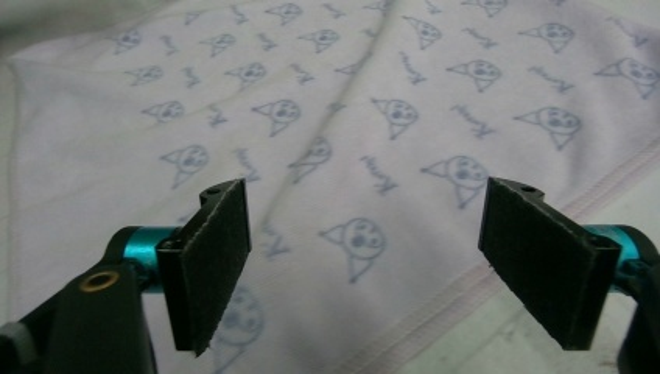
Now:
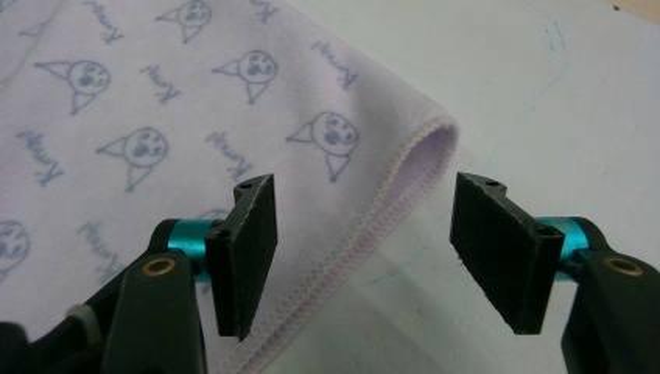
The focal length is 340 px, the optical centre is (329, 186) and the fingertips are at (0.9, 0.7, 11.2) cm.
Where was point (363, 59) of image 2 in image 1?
[651, 30]
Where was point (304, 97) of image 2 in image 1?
[604, 48]
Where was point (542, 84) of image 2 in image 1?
out of view
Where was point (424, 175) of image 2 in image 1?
out of view
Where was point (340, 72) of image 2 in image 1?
[630, 37]
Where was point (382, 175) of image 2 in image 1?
out of view
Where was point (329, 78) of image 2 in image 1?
[624, 39]
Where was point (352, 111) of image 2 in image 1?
[646, 60]
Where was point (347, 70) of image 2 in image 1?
[636, 37]
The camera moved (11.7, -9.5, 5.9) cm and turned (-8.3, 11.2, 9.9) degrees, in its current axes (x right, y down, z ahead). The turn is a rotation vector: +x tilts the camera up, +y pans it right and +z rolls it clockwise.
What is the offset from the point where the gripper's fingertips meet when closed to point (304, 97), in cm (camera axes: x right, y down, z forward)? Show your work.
Same point in image 1: (604, 48)
Lens distortion: small
Without the rotation = (604, 48) rotated by (8.3, -11.2, -9.9) degrees = (495, -31)
Parallax in x = 495 − 304 = 191 px
Pixels from centre = 495 − 329 = 166 px
Depth = (focal length × move right − pixels from centre × move ahead) ÷ parallax = (340 × 11.7 − 166 × 5.9) ÷ 191 = (3978 − 979.4) ÷ 191 = 2998.6 ÷ 191 = 15.7 cm
Right of the camera = (x − centre x) × depth ÷ focal length = (304 − 329) × 15.7 ÷ 340 = -1.2 cm
Down from the camera = (y − centre y) × depth ÷ focal length = (97 − 186) × 15.7 ÷ 340 = -4.1 cm
Offset = (right, down, depth) − fingertips = (-1.2, -4.1, 15.7) − (0.9, 0.7, 11.2) = (-2.1, -4.8, 4.5) cm
Between the fingers? no
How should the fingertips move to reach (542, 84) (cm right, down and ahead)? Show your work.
Same point in image 1: out of view, so can't triangulate
Depth by eye ≈ 15.6 cm
Right of the camera = (x − centre x) × depth ÷ focal length = (542 − 329) × 15.6 ÷ 340 = 9.8 cm
Down from the camera = (y − centre y) × depth ÷ focal length = (84 − 186) × 15.6 ÷ 340 = -4.7 cm
Offset = (right, down, depth) − fingertips = (9.8, -4.7, 15.6) − (0.9, 0.7, 11.2) = (8.9, -5.4, 4.4) cm
Between the fingers? no
